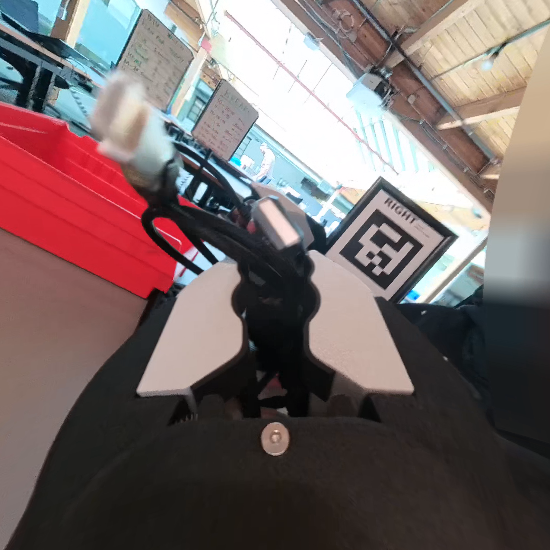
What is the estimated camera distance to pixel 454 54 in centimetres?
285.5

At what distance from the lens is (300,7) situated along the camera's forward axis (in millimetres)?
3197

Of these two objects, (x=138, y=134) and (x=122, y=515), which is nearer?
(x=122, y=515)

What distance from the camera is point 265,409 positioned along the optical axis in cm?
31.8

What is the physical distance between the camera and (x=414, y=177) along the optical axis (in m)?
4.870

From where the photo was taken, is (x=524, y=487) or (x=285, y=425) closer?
(x=285, y=425)

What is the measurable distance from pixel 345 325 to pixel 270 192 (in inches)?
4.72

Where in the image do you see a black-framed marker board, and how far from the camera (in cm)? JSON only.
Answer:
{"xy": [386, 248], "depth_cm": 61.5}

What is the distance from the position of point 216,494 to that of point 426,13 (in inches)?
170.02

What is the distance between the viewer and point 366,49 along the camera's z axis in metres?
3.395

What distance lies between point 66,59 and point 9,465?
10.068 feet

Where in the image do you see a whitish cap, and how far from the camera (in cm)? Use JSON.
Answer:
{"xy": [125, 129], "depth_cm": 9.2}

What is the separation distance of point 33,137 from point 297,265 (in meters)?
0.490

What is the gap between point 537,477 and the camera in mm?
172

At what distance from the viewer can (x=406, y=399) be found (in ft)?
0.197

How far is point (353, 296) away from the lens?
93 mm

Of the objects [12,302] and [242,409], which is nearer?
[12,302]

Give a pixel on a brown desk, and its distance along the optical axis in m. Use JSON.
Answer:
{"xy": [50, 342], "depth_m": 0.216}

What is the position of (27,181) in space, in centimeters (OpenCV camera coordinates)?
(-26.0, -9.8, 25.8)

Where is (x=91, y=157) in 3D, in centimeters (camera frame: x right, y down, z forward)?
(-31.9, -20.6, 42.6)
